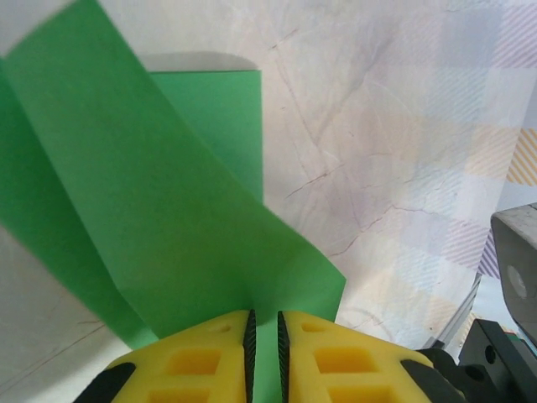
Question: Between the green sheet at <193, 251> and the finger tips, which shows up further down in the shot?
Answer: the finger tips

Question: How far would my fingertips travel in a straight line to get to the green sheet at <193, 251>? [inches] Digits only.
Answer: 1.2

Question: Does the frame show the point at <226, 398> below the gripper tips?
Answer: yes

